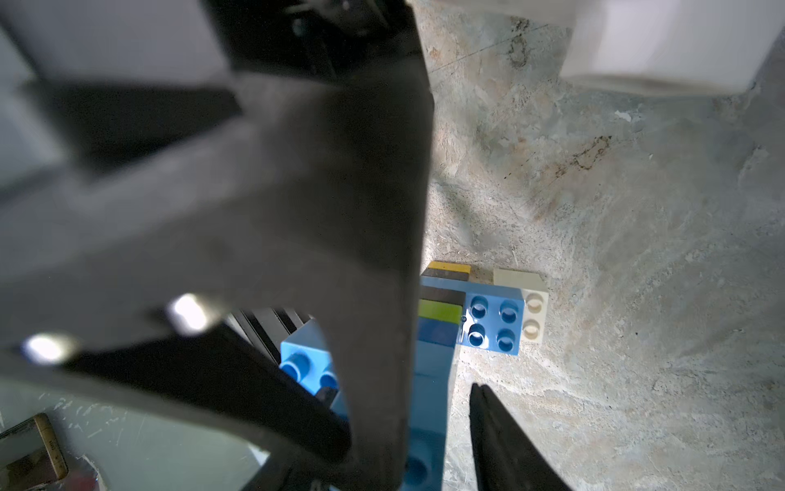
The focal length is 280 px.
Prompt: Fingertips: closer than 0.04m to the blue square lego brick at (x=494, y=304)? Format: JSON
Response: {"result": false}

